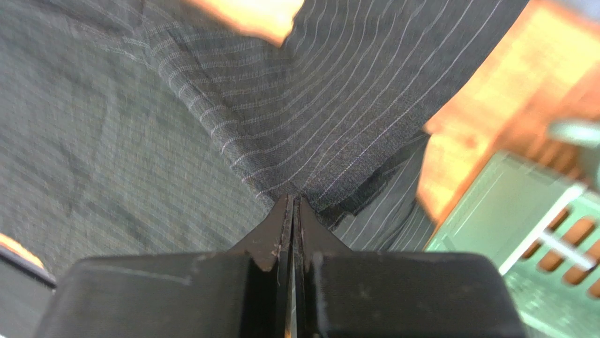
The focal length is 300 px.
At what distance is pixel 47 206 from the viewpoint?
343 mm

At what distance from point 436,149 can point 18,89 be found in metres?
0.406

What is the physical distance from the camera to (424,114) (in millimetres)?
219

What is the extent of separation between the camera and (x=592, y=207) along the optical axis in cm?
23.9

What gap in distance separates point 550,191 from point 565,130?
5.0 cm

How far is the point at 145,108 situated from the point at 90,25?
8.4 centimetres

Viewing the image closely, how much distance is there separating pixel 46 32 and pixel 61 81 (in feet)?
0.146

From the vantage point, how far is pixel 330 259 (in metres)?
0.034

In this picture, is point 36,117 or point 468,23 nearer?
point 468,23

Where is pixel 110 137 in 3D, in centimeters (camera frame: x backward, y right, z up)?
(-30.1, -18.7, 3.1)

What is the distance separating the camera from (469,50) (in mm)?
210

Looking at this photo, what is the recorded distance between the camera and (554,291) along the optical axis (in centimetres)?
25.7

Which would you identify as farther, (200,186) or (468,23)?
(200,186)

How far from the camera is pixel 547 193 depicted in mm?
174

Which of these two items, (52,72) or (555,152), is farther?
(52,72)

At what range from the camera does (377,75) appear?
22.4cm

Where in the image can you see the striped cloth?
(338, 106)

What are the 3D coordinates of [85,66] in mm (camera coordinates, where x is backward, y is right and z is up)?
(-283, -199, 96)
